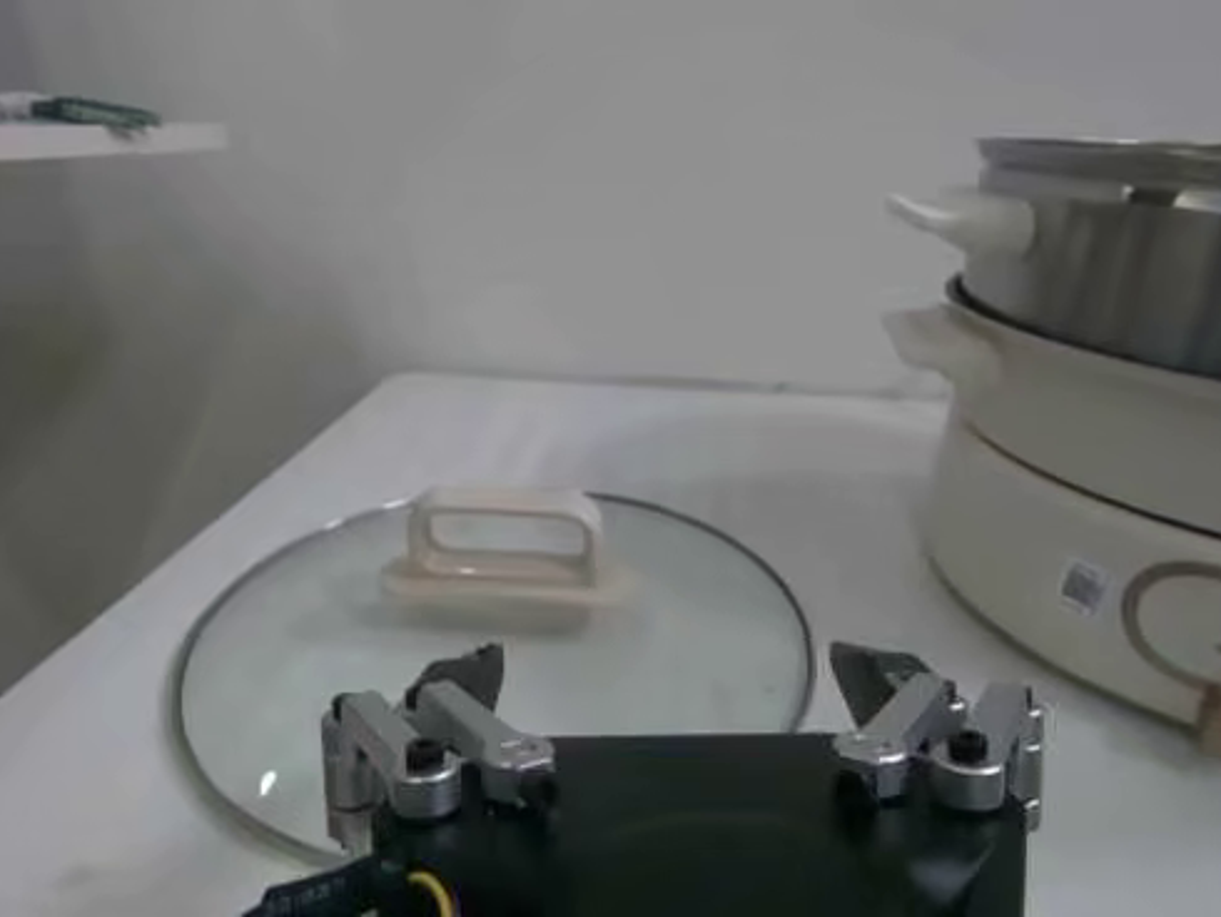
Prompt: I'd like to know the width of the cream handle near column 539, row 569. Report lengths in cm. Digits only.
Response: 4.4

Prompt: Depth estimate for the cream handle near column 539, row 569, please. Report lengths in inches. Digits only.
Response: 15.1

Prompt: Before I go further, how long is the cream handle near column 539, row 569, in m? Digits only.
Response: 0.090

